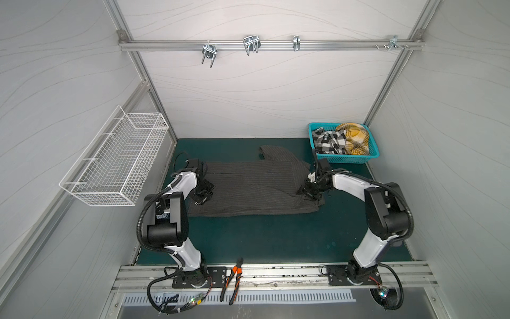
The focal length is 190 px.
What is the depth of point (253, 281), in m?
0.74
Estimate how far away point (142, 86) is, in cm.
92.0
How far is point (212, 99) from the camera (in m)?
1.06
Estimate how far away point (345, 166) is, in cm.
110.0
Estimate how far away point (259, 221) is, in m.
0.90
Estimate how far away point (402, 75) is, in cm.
92.1
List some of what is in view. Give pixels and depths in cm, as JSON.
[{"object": "white wire basket", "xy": [119, 160], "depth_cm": 72.0}, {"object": "orange black pliers", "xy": [237, 268], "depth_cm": 75.9}, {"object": "white slotted cable duct", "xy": [295, 296], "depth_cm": 71.4}]
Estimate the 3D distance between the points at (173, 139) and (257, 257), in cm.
88.0
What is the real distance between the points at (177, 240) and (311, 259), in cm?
56.9
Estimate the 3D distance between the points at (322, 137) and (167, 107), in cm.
90.0
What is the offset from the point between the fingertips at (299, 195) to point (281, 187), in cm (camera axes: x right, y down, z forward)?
-8.2, -3.2, 6.1
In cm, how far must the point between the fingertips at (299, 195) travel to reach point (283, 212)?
11.6
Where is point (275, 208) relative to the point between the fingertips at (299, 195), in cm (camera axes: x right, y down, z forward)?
-12.2, 5.6, -2.9
